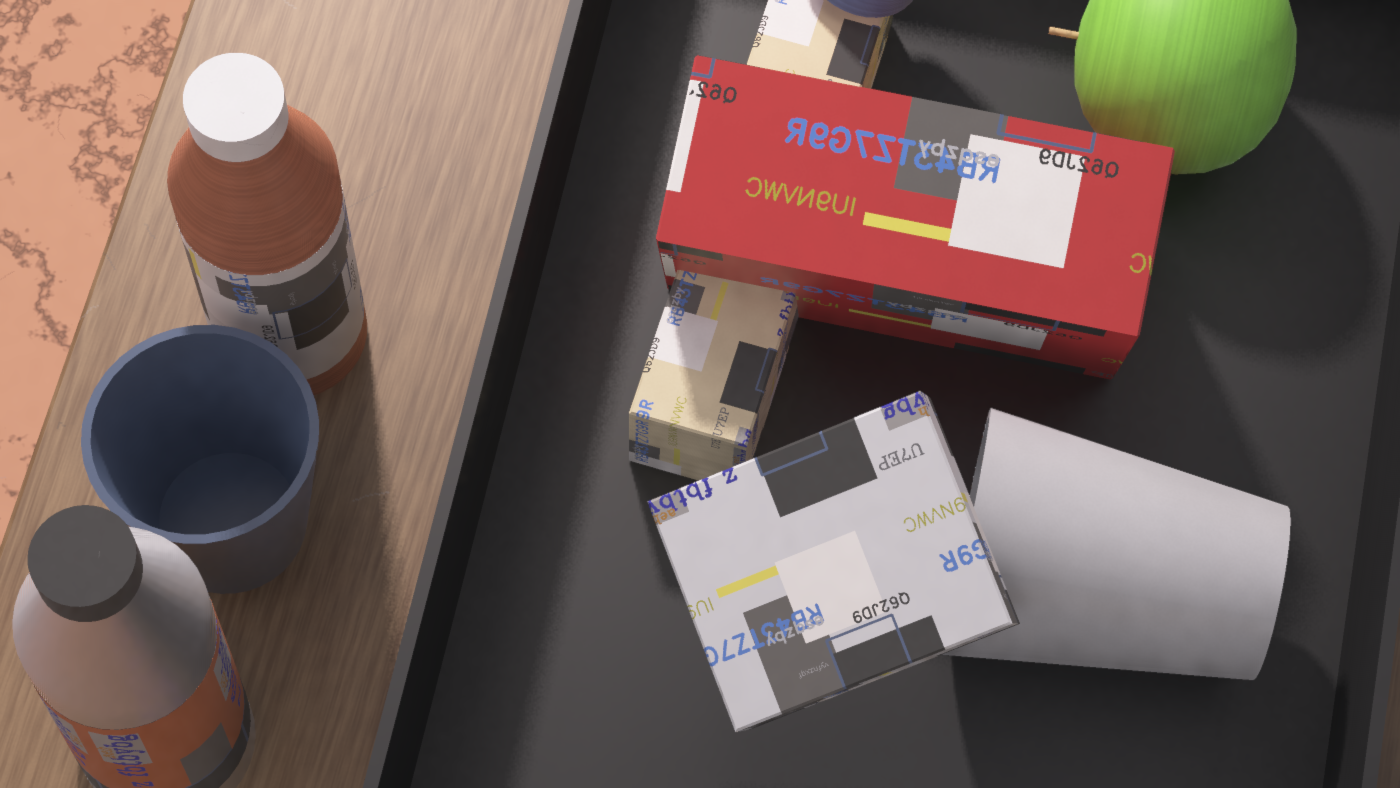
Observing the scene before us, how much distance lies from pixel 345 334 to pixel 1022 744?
264 mm

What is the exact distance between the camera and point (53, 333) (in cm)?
176.5

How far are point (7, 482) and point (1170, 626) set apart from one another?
3.020 feet

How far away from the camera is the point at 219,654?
0.935m

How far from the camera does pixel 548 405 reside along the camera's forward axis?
1.069 meters

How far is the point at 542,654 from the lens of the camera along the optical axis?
3.391 ft

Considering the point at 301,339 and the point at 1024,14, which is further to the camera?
the point at 1024,14

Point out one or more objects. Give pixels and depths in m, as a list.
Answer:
- cup [207,450]: 1.055 m

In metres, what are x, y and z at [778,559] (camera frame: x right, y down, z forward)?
(0.024, 0.050, 0.950)

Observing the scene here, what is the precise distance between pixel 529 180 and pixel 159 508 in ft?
0.552

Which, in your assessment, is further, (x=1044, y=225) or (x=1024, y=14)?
(x=1024, y=14)

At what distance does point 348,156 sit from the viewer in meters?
1.108

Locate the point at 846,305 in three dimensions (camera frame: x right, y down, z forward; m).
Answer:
(0.049, -0.030, 1.044)

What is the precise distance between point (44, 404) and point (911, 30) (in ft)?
2.538

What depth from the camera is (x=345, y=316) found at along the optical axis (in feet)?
3.411

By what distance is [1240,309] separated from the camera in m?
1.088

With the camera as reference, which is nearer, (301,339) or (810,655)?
(810,655)

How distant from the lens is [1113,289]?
99.4cm
